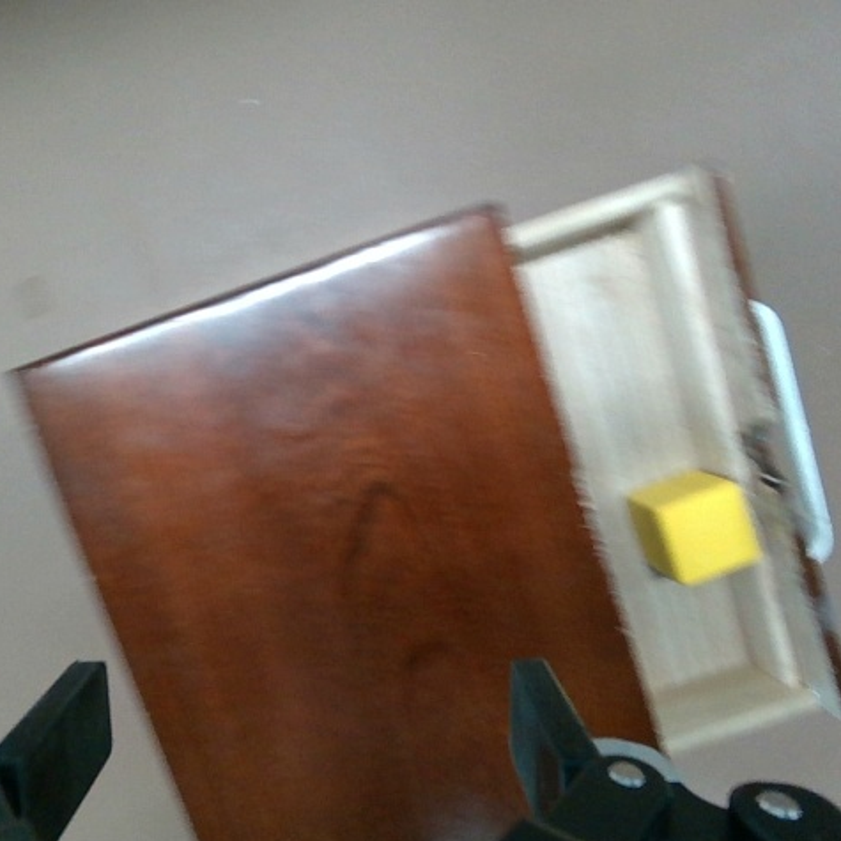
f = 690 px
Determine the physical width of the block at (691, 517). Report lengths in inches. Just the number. 2.5
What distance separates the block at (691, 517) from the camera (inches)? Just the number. 15.9
